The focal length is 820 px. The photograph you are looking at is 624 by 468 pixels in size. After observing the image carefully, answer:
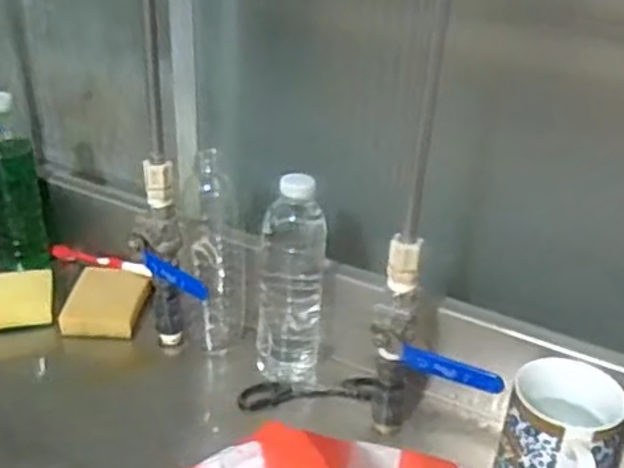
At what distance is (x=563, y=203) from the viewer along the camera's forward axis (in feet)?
2.56

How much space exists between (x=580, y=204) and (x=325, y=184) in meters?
0.26

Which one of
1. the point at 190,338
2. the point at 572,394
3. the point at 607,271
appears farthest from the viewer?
the point at 190,338

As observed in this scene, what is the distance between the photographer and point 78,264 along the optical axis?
0.96 metres

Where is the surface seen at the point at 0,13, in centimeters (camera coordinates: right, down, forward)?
(-39.9, -27.9, 105.2)

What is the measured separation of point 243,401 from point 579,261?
0.35 meters

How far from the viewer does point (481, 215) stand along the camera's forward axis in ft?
2.67

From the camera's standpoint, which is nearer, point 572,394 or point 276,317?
point 572,394

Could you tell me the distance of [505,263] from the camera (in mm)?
812

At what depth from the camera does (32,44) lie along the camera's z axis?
1.05 metres

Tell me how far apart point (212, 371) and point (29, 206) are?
0.940 ft

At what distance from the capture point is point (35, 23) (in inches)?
40.88

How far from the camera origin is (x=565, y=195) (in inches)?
30.64

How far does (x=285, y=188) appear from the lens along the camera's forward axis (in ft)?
2.38

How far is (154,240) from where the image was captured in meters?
0.77

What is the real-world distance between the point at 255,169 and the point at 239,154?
0.02 m

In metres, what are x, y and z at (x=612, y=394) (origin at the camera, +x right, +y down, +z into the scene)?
(0.248, 0.133, 0.673)

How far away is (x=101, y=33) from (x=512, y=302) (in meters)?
0.58

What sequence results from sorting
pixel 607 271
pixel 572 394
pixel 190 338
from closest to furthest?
pixel 572 394
pixel 607 271
pixel 190 338

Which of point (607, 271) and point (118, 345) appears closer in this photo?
point (607, 271)

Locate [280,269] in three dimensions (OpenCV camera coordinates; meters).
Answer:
(-0.030, 0.034, 0.747)

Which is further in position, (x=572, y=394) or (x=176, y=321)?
(x=176, y=321)

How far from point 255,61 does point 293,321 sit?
11.17 inches
